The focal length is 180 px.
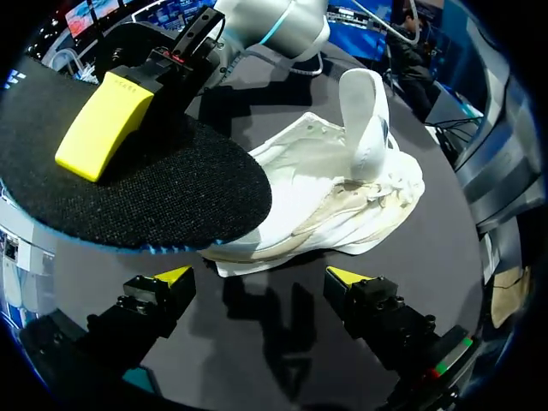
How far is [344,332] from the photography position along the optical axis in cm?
15.3

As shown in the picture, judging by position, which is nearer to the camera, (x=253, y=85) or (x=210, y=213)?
(x=210, y=213)

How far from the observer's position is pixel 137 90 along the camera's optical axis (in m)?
0.044

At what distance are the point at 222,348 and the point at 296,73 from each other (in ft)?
1.803

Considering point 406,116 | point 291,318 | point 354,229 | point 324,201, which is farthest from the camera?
point 406,116

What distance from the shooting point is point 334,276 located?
98 millimetres

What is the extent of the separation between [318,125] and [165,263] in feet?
0.749

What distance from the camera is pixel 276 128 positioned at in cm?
27.5

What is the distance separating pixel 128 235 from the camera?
0.042 m

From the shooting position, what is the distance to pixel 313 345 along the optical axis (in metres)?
0.150

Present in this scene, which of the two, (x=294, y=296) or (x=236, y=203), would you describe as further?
(x=294, y=296)

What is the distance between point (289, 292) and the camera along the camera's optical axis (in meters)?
0.179

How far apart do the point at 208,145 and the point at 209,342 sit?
0.671 ft

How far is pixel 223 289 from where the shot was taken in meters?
0.183

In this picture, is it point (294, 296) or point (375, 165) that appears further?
point (294, 296)

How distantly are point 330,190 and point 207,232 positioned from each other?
0.071 meters

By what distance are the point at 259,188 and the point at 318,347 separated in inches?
7.27

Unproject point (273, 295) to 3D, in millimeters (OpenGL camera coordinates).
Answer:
(5, -98, -178)

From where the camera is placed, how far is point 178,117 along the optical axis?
0.080 meters

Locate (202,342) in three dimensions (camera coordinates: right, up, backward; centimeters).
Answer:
(-7.7, -16.0, -15.5)

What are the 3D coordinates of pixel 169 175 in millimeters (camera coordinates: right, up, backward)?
(-38, 11, -61)

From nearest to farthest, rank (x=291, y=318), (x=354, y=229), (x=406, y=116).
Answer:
(x=354, y=229) < (x=291, y=318) < (x=406, y=116)

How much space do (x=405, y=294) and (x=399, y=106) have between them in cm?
41.1
